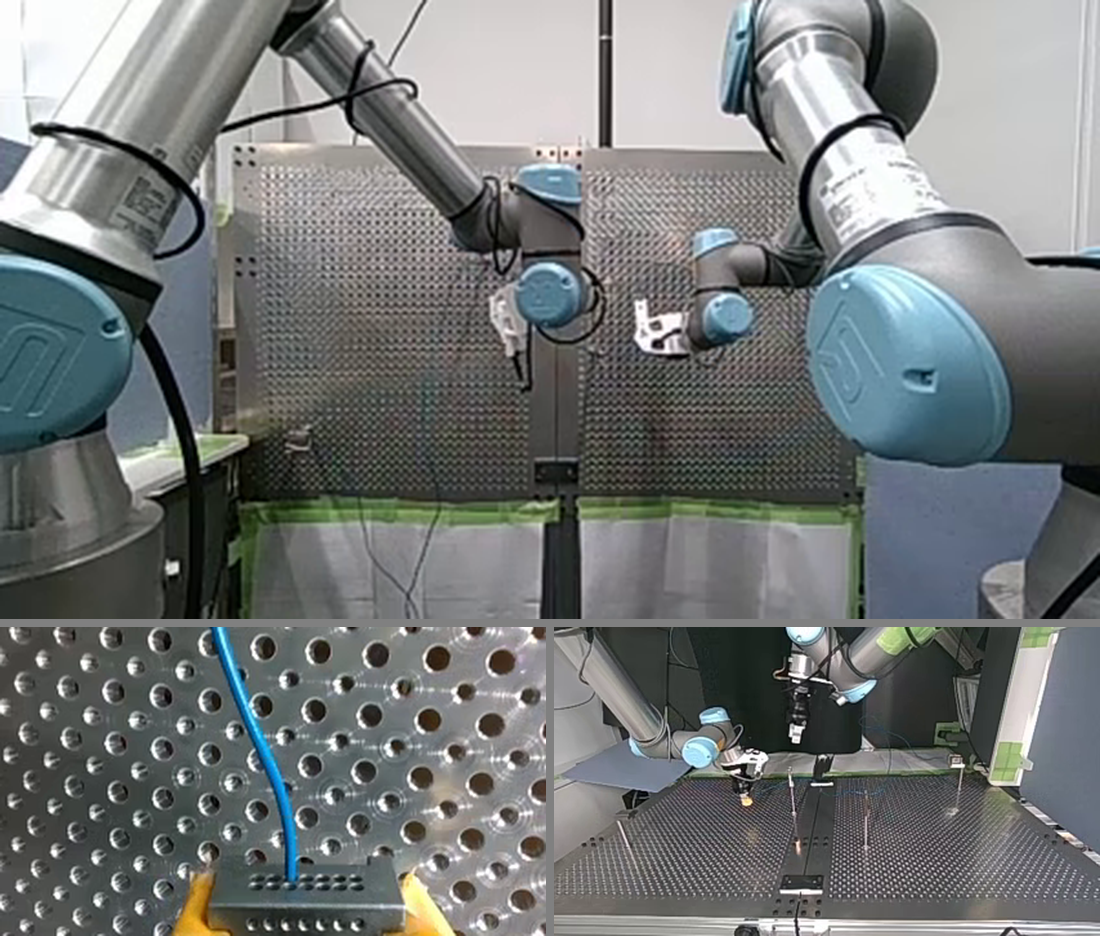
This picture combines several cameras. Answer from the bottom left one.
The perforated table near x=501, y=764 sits 18.5 cm from the camera.
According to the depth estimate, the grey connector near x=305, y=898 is 11.6 cm from the camera.
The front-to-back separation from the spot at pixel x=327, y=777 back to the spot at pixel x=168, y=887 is 3.4 cm.
